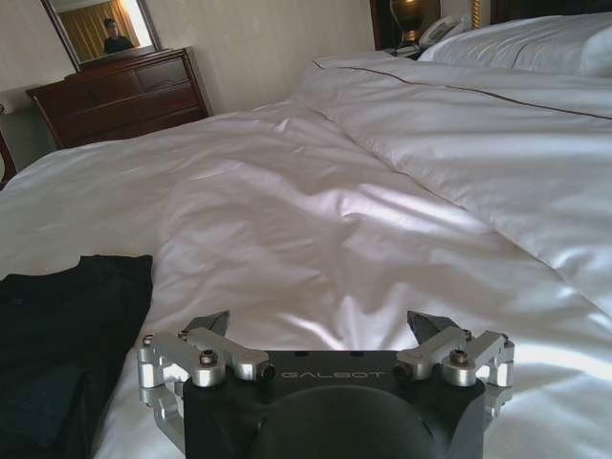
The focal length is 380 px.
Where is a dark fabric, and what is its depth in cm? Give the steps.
Location: (118, 45)
Edge pixels: (104, 46), (130, 41)
Apparent size = √((130 - 104)² + (46 - 41)²) = 26 px
Actual size ≈ 20.9 cm
Depth = focal length × actual size / apparent size = 380 × 20.9 / 26 = 305.5 cm
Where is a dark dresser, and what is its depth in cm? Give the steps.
Location: (124, 99)
Edge pixels: (46, 120), (197, 79)
Apparent size = √((197 - 46)² + (120 - 79)²) = 156 px
Actual size ≈ 115.0 cm
Depth = focal length × actual size / apparent size = 380 × 115.0 / 156 = 280.1 cm
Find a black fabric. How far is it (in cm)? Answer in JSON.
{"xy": [73, 320], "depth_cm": 49.0}
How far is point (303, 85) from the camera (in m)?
1.394
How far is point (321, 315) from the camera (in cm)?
39.9
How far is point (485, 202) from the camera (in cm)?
42.6
